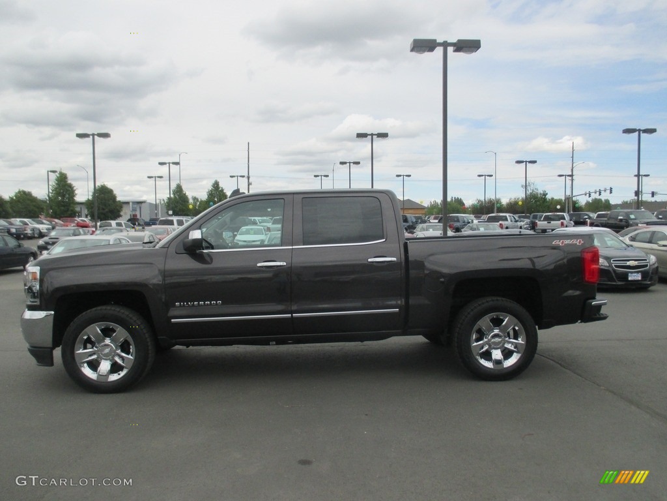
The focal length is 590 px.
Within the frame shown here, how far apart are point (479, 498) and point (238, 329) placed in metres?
2.91

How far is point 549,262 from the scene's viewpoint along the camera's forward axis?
6051mm

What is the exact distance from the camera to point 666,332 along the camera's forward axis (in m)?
8.62

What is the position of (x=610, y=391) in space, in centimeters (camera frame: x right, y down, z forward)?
(272, 138, 574)

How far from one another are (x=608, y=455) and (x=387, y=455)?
160cm

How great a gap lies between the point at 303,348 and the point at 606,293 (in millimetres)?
9084

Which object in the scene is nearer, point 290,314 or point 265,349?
point 290,314

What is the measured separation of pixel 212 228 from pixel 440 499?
3.47m

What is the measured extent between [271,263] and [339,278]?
2.24ft

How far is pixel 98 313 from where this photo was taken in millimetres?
5648

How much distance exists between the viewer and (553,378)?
6223mm

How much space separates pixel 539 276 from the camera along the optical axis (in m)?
6.05

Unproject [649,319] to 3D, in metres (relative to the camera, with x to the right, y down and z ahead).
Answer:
(5.26, 1.15, 9.73)

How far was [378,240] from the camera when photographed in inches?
234

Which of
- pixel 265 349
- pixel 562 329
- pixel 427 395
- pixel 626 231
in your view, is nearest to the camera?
pixel 427 395

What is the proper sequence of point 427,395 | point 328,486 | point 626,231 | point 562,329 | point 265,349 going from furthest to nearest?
point 626,231 > point 562,329 > point 265,349 > point 427,395 > point 328,486

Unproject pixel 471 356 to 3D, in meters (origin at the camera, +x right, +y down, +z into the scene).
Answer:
(1.41, 1.08, 5.98)

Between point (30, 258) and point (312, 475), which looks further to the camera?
point (30, 258)

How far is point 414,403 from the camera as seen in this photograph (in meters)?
5.41

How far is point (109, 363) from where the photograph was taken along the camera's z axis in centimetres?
572

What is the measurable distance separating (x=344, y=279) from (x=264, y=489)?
244 cm

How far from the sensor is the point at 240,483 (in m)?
3.83

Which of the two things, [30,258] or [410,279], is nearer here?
[410,279]
